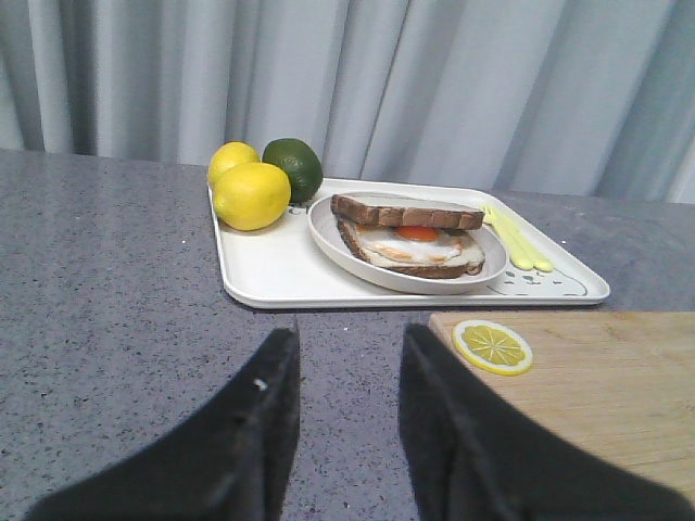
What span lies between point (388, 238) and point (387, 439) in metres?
0.21

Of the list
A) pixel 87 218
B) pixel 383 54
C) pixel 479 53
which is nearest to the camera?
pixel 87 218

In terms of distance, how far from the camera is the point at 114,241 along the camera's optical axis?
46.3 cm

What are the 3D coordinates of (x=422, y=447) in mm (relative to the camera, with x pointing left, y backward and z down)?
(-13, -96, 38)

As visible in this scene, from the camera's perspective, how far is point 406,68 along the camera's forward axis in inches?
27.05

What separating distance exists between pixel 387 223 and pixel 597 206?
0.47 m

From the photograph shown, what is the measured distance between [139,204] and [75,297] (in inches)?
6.69

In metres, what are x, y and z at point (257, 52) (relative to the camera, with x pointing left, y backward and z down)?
(0.111, -0.659, -0.226)

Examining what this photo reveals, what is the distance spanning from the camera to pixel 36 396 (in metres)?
0.30

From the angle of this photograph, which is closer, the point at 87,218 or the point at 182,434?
the point at 182,434

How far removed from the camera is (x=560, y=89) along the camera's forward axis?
0.78 m

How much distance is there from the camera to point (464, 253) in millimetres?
518

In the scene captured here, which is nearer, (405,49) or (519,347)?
(519,347)

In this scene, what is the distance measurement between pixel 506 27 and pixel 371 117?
21.8 centimetres

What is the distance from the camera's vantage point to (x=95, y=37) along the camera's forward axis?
58.9 cm

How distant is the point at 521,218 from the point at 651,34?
362mm

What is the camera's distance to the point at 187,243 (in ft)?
1.59

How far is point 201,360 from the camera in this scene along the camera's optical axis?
13.69 inches

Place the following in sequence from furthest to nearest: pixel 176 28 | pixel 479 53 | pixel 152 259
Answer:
pixel 479 53, pixel 176 28, pixel 152 259

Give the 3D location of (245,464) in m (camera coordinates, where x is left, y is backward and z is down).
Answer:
(0.013, -0.069, 0.029)

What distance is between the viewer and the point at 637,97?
81.5 centimetres

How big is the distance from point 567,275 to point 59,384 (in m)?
0.47

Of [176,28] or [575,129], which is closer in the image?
[176,28]
